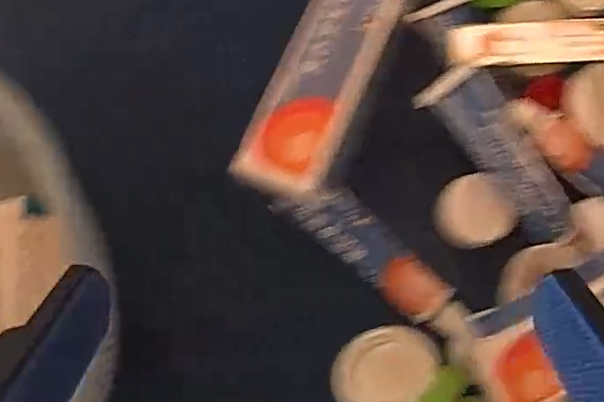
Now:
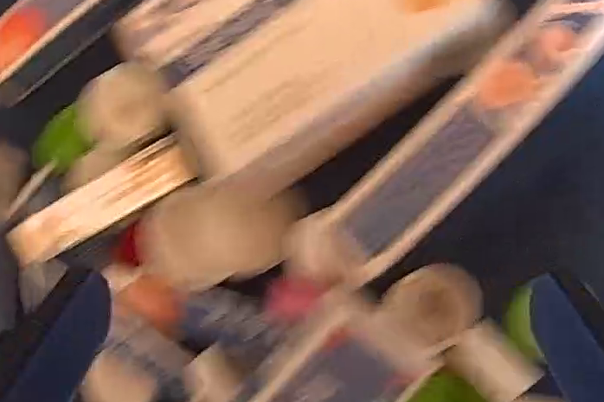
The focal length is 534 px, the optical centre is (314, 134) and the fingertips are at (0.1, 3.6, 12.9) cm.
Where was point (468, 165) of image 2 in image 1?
out of view
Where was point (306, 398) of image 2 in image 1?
out of view
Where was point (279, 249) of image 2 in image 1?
out of view
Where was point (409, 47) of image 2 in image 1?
out of view
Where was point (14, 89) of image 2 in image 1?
out of view
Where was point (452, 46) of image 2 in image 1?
out of view
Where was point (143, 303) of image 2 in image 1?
[552, 141]
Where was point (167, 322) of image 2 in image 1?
[565, 165]
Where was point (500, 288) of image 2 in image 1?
out of view
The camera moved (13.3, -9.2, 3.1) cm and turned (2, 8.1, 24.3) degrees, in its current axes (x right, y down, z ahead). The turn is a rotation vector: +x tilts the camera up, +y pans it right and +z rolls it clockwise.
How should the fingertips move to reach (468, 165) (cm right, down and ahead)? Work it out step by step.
In image 1: out of view, so can't triangulate
Depth by eye ≈ 16.0 cm
Right of the camera ≈ 4.8 cm
Down from the camera ≈ 1.0 cm
Offset = (right, down, depth) - fingertips = (4.8, 1.0, 16.0) - (0.1, 3.6, 12.9) = (4.7, -2.6, 3.1) cm
Would the fingertips close on that exact spot? no
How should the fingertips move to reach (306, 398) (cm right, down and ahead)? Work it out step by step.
In image 1: out of view, so can't triangulate
Depth by eye ≈ 14.9 cm
Right of the camera ≈ -0.2 cm
Down from the camera ≈ 8.1 cm
Offset = (right, down, depth) - fingertips = (-0.2, 8.1, 14.9) - (0.1, 3.6, 12.9) = (-0.3, 4.5, 2.0) cm
Would the fingertips close on that exact spot? no
